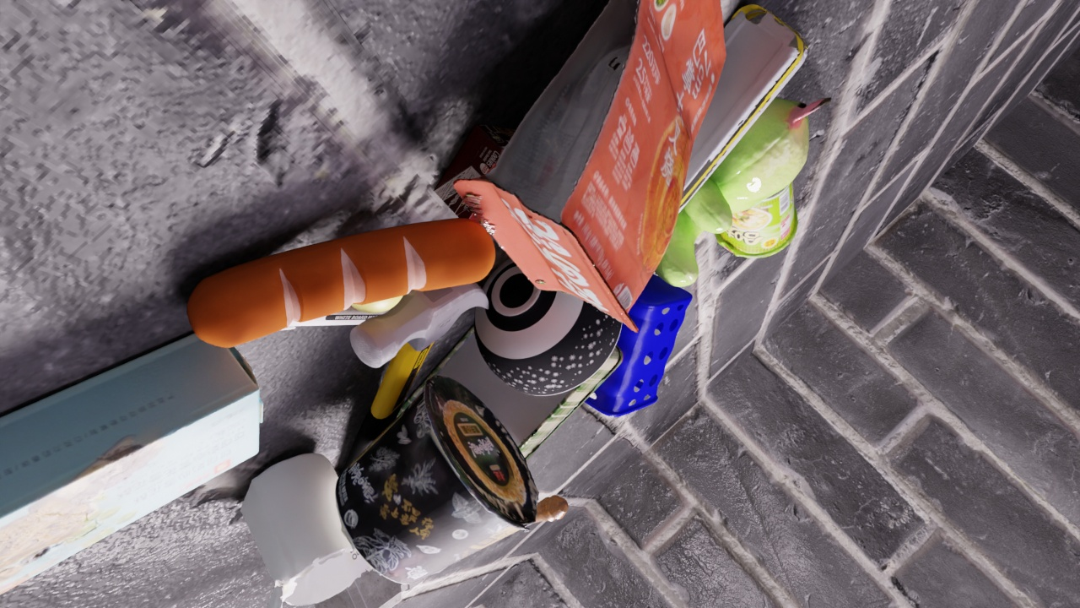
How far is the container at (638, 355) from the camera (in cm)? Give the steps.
Opposite edges: (676, 286), (614, 416)
True size ≈ 13.4 cm
Size in pixels = √((676 − 614)² + (416 − 286)²) = 144 px
Focal length ≈ 770 px
Depth = focal length × true size / size in pixels = 770 × 13.4 / 144 = 71.7 cm
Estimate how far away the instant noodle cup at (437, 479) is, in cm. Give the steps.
Opposite edges: (343, 524), (513, 437)
True size ≈ 14.8 cm
Size in pixels = √((513 − 343)² + (524 − 437)²) = 191 px
Depth = focal length × true size / size in pixels = 770 × 14.8 / 191 = 59.7 cm
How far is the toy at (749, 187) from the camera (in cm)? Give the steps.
Opposite edges: (824, 98), (668, 283)
True size ≈ 21.6 cm
Size in pixels = √((824 − 668)² + (283 − 98)²) = 242 px
Depth = focal length × true size / size in pixels = 770 × 21.6 / 242 = 68.7 cm
